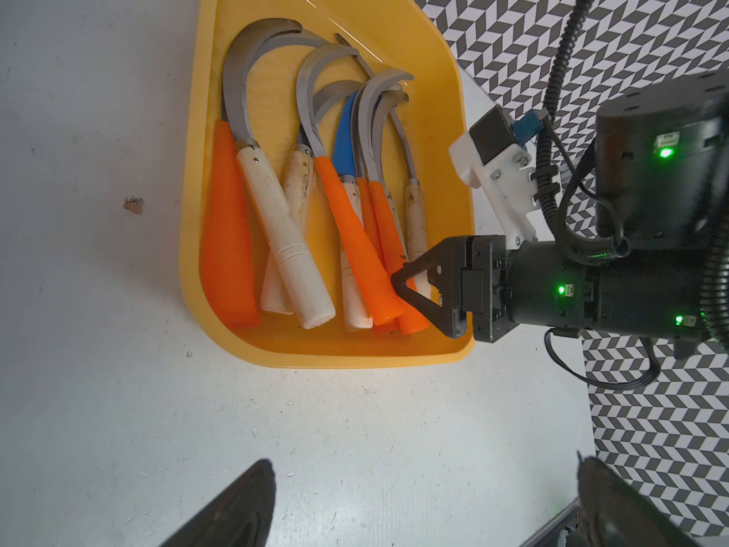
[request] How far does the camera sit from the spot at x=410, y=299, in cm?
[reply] It's roughly 24 centimetres from the lens.
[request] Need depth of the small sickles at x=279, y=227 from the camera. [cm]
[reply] 23 centimetres or so.
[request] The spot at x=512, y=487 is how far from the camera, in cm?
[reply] Maybe 39 centimetres.
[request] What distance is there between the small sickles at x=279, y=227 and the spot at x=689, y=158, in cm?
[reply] 22 centimetres
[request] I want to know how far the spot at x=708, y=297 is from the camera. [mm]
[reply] 119 millimetres, roughly.
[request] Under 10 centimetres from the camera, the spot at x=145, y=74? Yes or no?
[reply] no
